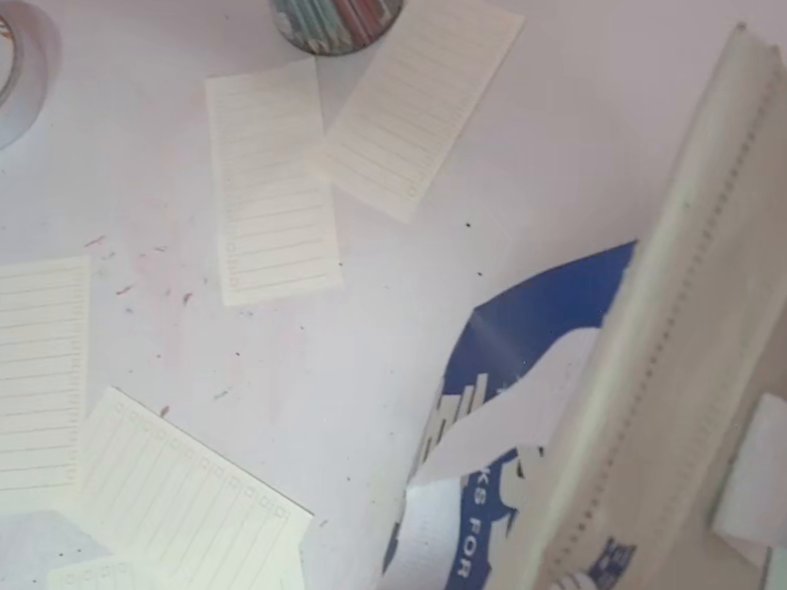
Q: Judging by the image, how wide do you think the white receipt at pixel column 268, row 119 is? (Unit: centimetres) Number only.
A: 6.4
Q: please estimate depth for the white receipt at pixel column 268, row 119
(Unit: centimetres) Number only.
A: 41.6
Q: how long is the thing, the white receipt at pixel column 268, row 119
(Unit: centimetres) Number only.
A: 13.9
